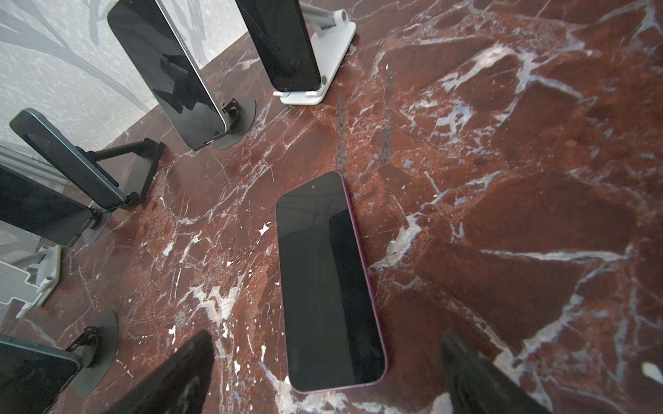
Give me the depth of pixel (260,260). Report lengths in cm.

21.9cm

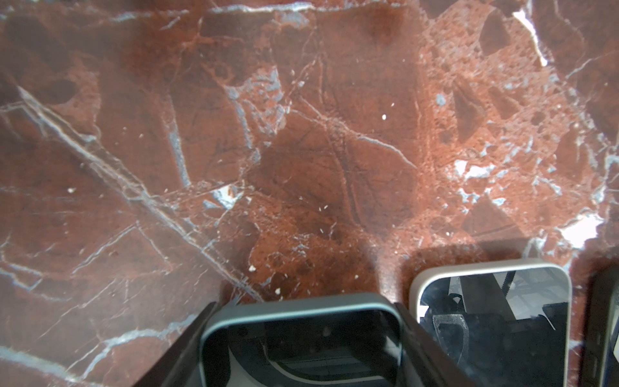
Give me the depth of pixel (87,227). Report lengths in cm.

9.4cm

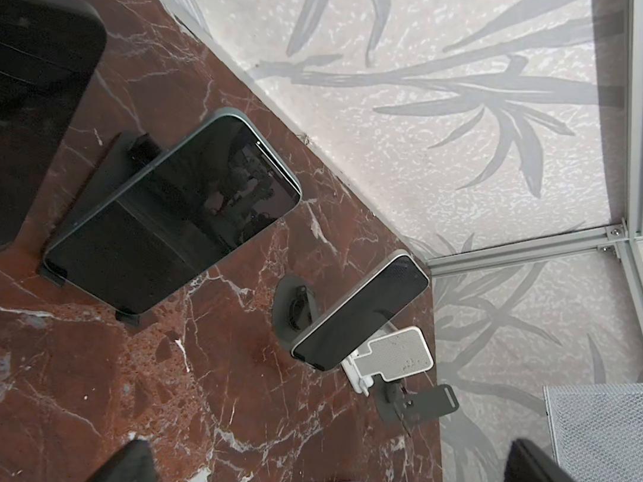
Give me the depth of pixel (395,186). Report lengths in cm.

68.6cm

